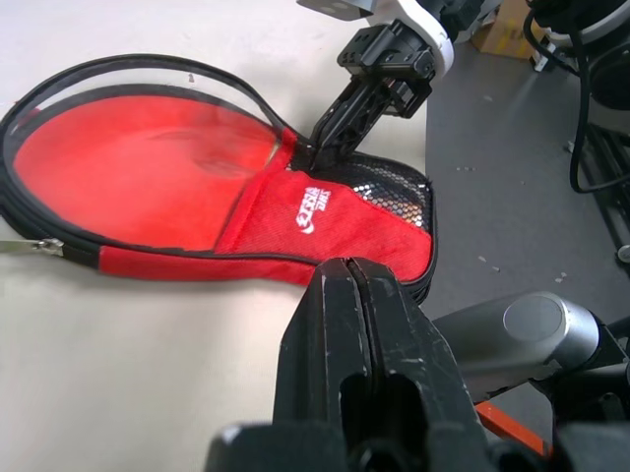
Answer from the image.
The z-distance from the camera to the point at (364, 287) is 7.4 centimetres.
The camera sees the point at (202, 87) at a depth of 28.8 centimetres.
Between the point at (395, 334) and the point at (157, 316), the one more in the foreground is the point at (395, 334).
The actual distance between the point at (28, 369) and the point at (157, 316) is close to 5.4 centimetres.
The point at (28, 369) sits 15.9 centimetres from the camera.
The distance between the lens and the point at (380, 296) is 7.2 centimetres.
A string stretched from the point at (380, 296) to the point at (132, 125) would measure 23.8 centimetres.
